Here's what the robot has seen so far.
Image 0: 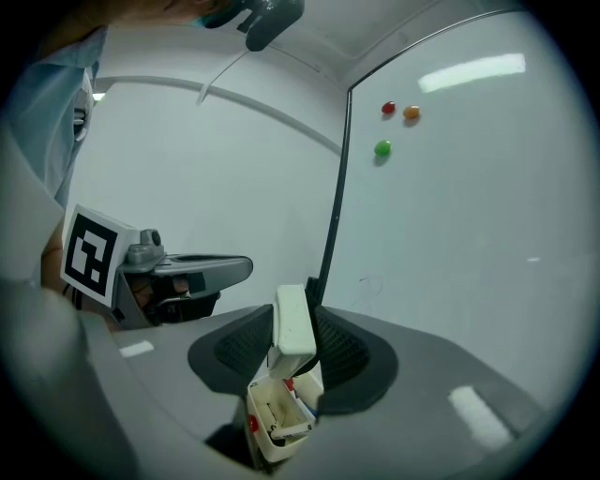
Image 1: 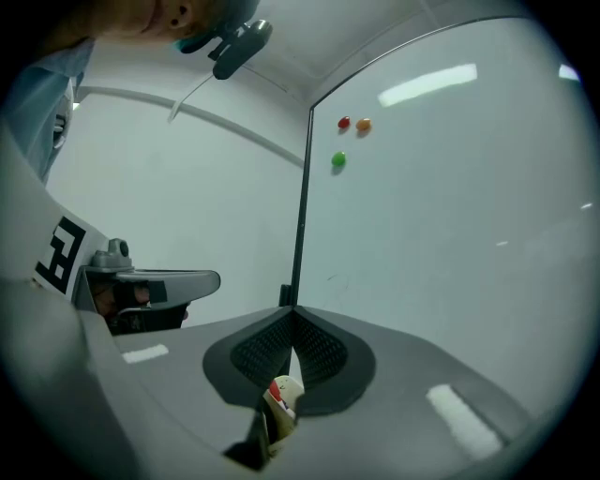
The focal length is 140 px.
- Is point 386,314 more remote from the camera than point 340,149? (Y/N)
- N
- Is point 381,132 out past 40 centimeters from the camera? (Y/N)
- N
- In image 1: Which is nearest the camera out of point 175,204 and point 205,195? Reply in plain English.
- Point 175,204 is in front.
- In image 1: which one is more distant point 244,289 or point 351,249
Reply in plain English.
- Looks like point 244,289.
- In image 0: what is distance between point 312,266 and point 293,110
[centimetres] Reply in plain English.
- Around 118.2 centimeters.
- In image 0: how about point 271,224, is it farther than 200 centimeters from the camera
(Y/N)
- N
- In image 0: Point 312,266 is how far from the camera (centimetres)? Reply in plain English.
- Its depth is about 94.4 centimeters.
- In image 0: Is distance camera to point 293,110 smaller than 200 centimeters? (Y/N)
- Y
